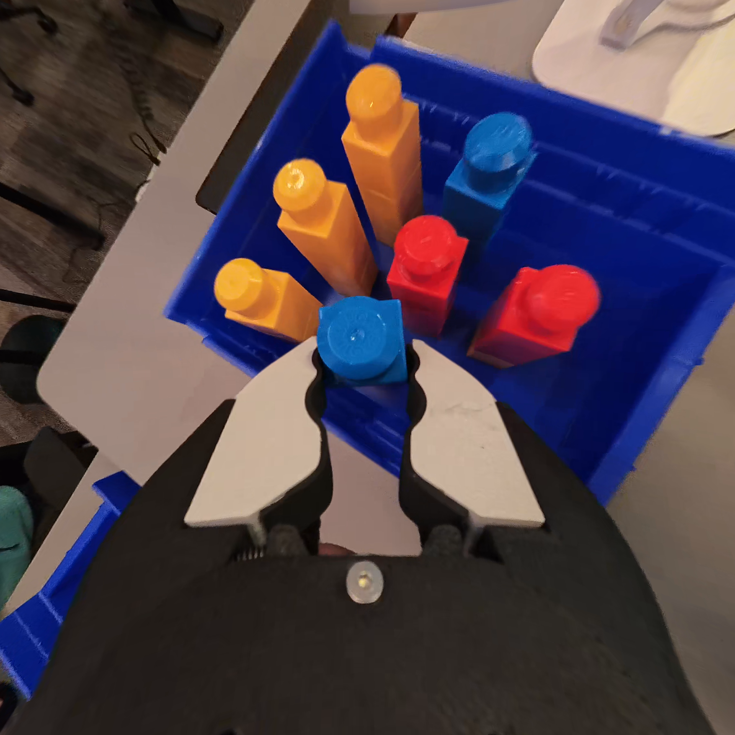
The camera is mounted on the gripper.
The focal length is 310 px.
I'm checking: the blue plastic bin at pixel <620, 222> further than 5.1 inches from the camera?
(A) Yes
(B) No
A
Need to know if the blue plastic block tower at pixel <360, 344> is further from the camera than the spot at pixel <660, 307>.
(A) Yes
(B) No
B
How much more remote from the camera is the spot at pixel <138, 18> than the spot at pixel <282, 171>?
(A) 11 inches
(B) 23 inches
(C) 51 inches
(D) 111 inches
C
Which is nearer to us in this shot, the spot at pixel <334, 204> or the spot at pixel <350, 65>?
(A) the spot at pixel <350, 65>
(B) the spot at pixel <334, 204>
B
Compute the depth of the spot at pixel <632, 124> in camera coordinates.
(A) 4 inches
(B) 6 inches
B
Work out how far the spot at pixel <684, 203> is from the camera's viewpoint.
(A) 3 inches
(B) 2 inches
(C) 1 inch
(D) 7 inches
D
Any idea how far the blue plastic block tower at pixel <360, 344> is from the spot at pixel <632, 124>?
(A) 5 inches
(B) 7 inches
B
